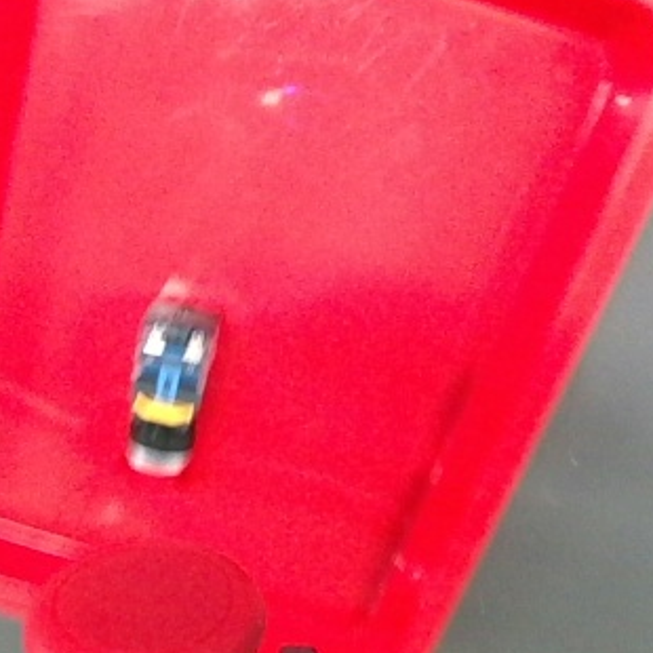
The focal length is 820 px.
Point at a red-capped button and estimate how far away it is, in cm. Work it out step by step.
Pixel: (146, 626)
Edge pixels: (26, 626), (262, 626)
Apparent size = 262 - 26 = 236 px
Physical size ≈ 3.5 cm
Distance from the camera = focal length × physical size / apparent size = 820 × 3.5 / 236 = 12.2 cm
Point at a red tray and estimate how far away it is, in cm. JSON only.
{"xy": [388, 131], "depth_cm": 32.2}
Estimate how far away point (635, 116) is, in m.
0.298
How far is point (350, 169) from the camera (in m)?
0.329
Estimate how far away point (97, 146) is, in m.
0.334
